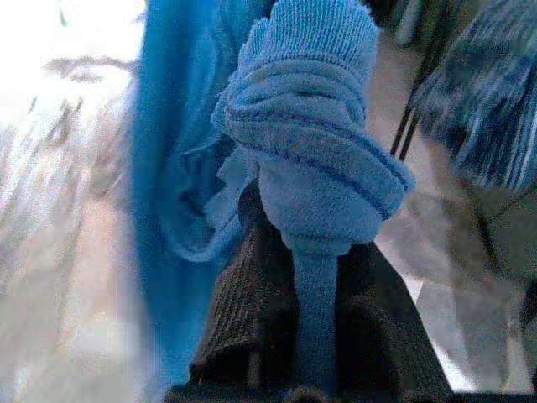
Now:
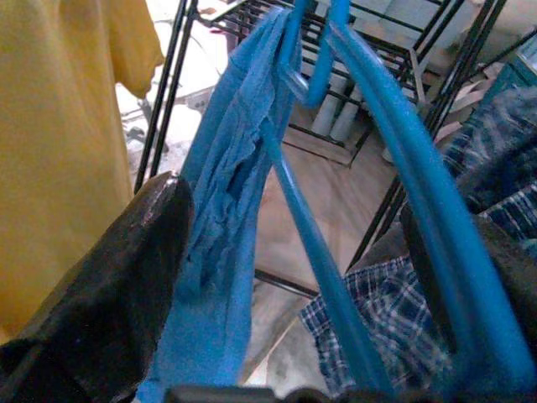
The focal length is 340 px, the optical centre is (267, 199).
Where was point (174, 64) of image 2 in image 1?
out of view
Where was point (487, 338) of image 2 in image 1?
on the gripper
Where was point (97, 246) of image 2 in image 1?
on the gripper
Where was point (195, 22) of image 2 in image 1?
out of view
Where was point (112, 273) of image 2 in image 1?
on the gripper
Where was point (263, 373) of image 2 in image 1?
hidden
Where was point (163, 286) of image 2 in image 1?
on the gripper
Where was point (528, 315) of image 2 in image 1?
on the gripper
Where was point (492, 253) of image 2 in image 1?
on the gripper
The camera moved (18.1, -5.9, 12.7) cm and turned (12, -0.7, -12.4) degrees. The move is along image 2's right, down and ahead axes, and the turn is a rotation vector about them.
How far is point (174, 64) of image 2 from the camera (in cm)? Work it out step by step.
Match in image 1: out of view, so can't triangulate
Estimated depth ≈ 73.0 cm
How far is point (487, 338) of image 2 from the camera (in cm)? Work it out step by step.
Match in image 1: it moves with the camera, so can't triangulate
Estimated depth ≈ 5.8 cm
